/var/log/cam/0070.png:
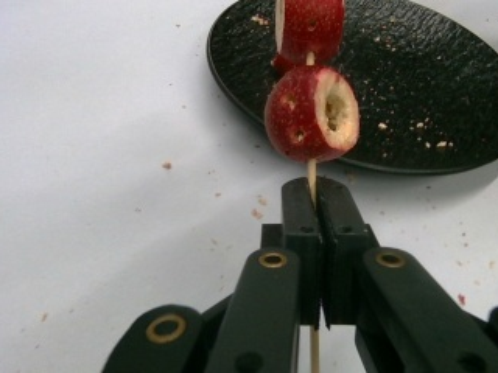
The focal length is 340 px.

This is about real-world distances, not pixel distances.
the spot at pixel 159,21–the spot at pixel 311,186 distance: 23.7 cm.
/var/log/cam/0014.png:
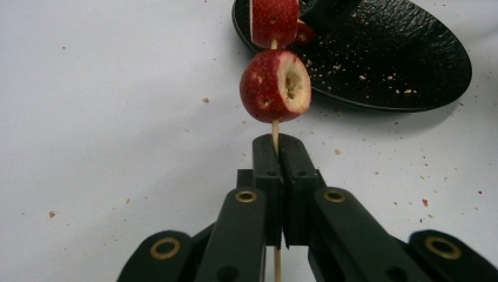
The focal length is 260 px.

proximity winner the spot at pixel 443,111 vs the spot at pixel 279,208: The spot at pixel 279,208.
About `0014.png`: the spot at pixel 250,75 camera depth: 8.8 cm.
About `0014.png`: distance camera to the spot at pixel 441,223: 14.5 cm.
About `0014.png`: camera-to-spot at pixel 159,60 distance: 20.0 cm.
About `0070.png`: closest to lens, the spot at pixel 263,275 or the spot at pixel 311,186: The spot at pixel 263,275.
